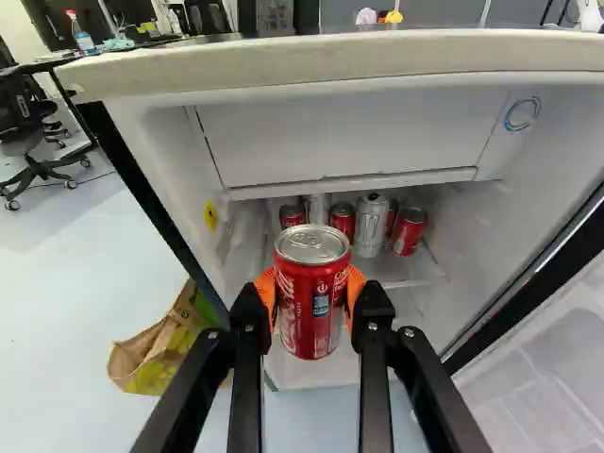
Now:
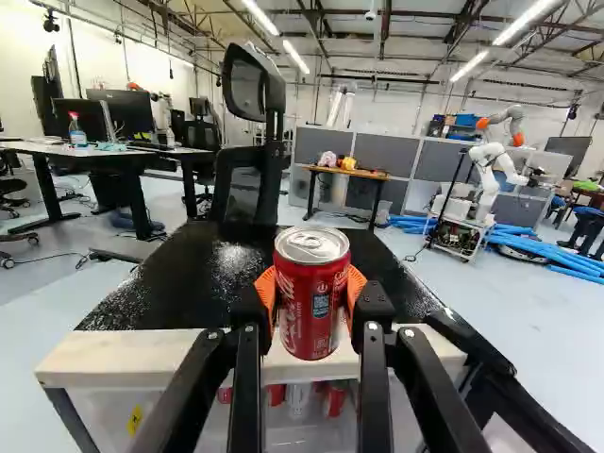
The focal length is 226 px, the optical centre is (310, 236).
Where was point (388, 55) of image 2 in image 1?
out of view
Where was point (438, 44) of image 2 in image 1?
out of view
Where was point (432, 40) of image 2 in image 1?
out of view
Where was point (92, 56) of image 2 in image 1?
out of view
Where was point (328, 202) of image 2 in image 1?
hidden
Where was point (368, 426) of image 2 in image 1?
on the gripper
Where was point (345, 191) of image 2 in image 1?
hidden
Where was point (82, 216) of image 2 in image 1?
hidden
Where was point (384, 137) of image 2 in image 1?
out of view
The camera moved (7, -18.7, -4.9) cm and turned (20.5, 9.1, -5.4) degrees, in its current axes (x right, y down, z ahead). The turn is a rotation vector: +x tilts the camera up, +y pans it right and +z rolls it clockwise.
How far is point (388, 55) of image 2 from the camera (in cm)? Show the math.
Match in image 1: out of view, so can't triangulate
Depth ≈ 585.0 cm
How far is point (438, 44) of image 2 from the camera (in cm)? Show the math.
Match in image 1: out of view, so can't triangulate
Depth ≈ 560.3 cm
